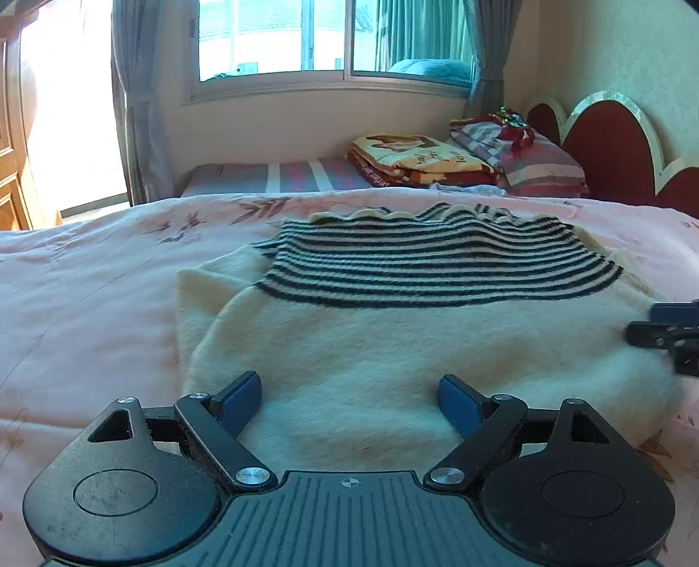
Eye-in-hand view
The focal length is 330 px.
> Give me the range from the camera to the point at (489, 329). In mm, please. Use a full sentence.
The distance between the lens and the point at (489, 329) is 178 millimeters.
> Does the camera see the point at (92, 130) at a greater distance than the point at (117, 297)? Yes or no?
Yes.
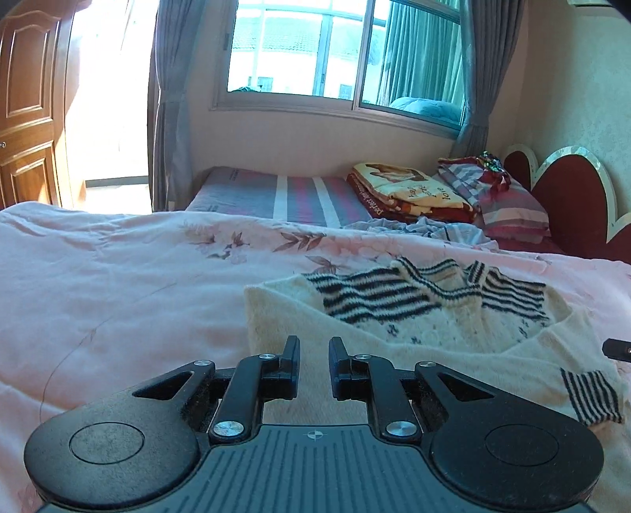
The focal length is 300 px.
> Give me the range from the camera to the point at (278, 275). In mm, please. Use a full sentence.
The distance between the lens and the point at (278, 275) is 290 millimeters.
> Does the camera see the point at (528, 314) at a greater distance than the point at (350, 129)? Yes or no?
No.
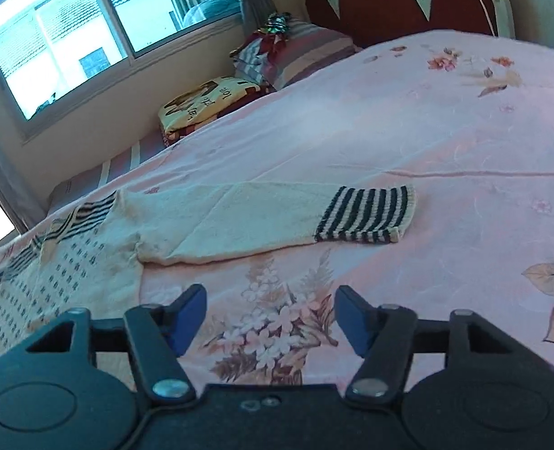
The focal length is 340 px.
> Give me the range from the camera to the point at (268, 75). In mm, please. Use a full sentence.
The distance between the lens and the point at (268, 75) is 1393 millimeters.
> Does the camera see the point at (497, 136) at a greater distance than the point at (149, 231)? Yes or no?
No.
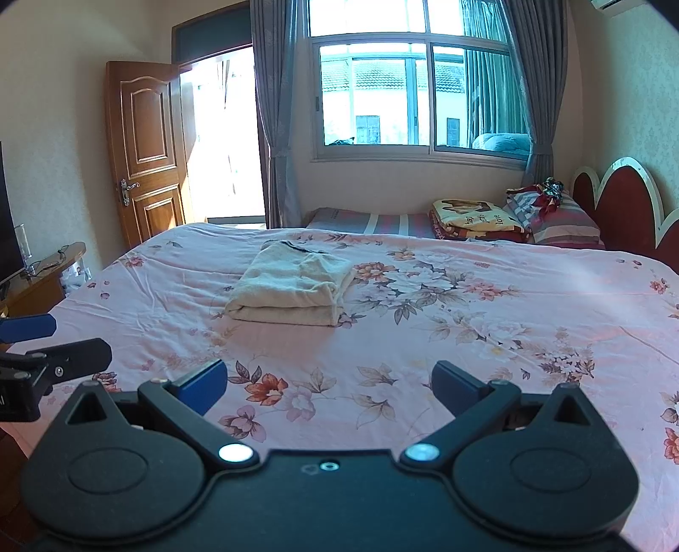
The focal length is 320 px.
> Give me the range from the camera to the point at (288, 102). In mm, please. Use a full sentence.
The distance between the lens and the point at (288, 102) is 1903 millimeters.
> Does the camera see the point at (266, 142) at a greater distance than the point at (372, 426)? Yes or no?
Yes.
